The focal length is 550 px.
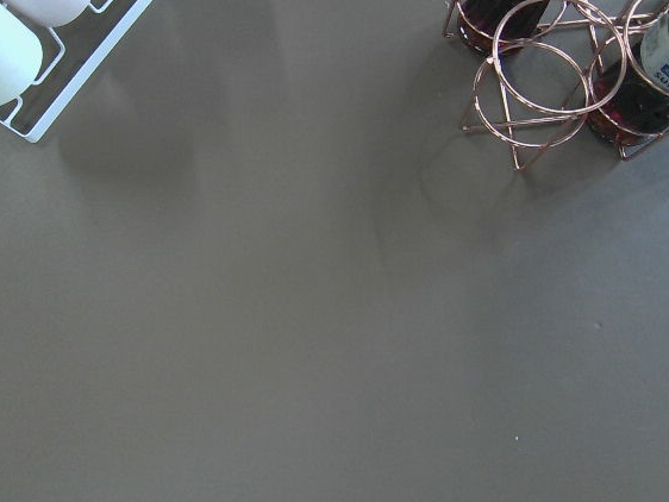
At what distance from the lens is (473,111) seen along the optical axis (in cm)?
47.6

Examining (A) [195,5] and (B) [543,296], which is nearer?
(B) [543,296]

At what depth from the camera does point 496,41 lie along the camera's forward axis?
1.192ft

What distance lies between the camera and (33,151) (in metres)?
0.480

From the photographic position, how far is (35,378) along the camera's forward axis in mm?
441

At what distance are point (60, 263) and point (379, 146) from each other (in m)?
0.285

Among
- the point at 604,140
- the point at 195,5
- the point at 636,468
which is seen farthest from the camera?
the point at 195,5

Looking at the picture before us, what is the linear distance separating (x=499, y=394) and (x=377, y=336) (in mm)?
102

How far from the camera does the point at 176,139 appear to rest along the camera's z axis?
47.8 centimetres

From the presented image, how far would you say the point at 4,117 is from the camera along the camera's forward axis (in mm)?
485

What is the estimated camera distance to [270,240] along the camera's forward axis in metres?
0.458

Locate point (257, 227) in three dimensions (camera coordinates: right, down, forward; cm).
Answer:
(-6.4, -1.9, 46.0)

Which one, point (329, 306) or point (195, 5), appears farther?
point (195, 5)

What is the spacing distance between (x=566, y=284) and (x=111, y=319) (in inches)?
14.44

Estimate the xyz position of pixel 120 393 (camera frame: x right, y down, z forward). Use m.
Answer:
(-0.169, 0.112, 0.437)

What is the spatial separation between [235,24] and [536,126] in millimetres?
282

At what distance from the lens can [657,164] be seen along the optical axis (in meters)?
0.462

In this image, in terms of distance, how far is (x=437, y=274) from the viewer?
449 mm

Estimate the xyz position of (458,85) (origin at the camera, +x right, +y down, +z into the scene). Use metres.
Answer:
(0.108, -0.145, 0.481)

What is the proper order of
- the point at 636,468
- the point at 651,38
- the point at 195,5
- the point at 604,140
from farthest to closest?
the point at 195,5, the point at 604,140, the point at 636,468, the point at 651,38

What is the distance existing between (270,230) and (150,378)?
0.152m

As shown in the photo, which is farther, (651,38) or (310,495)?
(310,495)

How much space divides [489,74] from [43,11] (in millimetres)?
362
